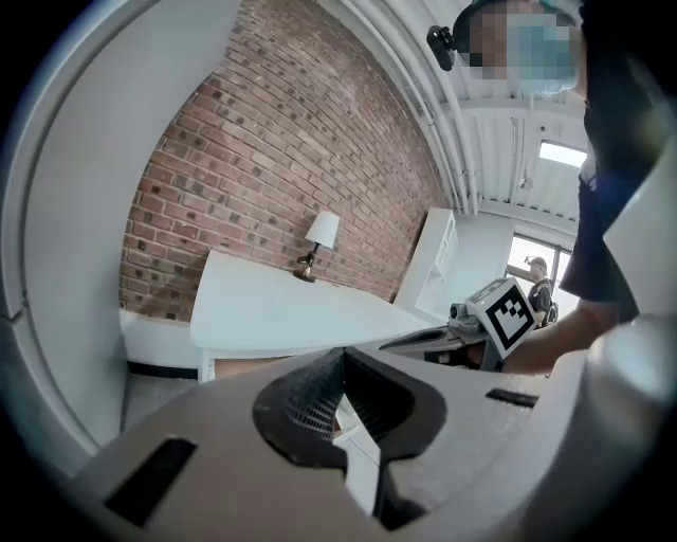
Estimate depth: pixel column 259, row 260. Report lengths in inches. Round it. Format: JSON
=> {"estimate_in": 31}
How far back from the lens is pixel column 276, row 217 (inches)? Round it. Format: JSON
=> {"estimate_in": 30}
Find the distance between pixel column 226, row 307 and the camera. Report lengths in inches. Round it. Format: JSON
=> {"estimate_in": 12}
